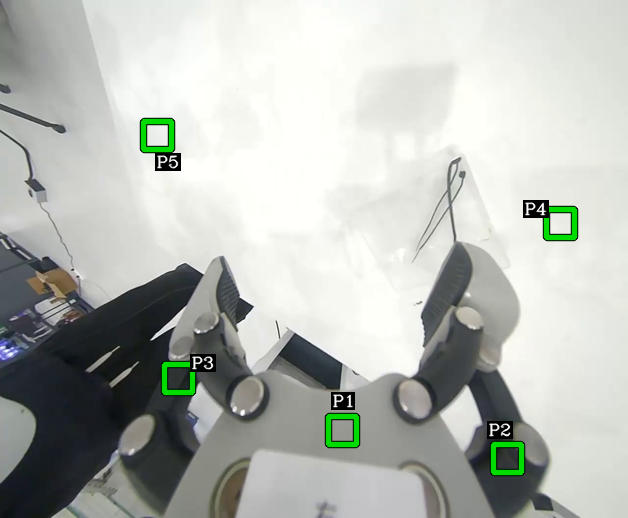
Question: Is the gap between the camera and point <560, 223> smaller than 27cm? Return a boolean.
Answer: True

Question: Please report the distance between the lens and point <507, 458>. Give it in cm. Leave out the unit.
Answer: 5.6

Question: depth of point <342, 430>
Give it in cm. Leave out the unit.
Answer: 5.3

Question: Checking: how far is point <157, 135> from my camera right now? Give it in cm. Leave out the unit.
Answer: 27.9

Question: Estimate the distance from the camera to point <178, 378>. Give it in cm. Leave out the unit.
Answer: 7.3

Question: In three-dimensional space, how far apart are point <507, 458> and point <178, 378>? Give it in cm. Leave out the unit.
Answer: 9.9

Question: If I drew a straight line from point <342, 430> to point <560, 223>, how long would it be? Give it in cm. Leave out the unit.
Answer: 21.5

